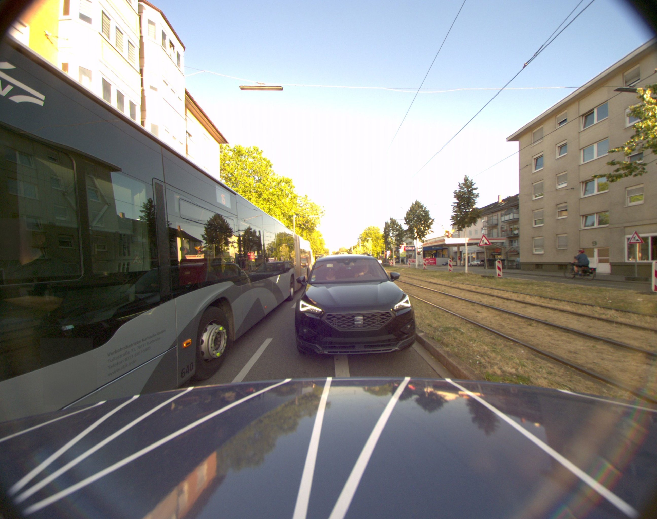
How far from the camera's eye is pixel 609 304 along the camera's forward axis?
7209mm

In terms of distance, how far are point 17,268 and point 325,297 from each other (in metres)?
3.02

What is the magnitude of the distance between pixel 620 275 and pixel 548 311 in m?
17.1

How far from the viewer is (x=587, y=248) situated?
18421 mm

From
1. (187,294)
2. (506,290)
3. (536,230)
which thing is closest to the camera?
(187,294)

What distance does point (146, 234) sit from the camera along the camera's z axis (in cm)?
206

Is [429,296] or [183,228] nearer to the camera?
[183,228]

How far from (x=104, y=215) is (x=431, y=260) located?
74.2 metres

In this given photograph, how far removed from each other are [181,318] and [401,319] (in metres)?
2.68

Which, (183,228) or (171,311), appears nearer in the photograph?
(171,311)

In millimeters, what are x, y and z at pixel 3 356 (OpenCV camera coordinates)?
(-1946, 564, 1377)

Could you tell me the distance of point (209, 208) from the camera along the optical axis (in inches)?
125

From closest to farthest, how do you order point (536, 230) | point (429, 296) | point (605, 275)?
1. point (429, 296)
2. point (605, 275)
3. point (536, 230)

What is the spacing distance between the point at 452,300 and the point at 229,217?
805 centimetres

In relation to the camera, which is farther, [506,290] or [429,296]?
[506,290]

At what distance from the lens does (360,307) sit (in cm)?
328

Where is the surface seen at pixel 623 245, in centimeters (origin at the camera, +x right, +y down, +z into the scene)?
(2057, -113, 1616)

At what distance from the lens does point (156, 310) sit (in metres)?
2.13

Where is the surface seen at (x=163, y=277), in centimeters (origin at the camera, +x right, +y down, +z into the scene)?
(-161, 15, 223)

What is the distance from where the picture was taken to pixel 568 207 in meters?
19.8

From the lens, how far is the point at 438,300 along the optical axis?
8621 millimetres

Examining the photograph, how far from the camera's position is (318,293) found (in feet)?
13.6

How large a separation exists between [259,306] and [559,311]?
8.41 meters
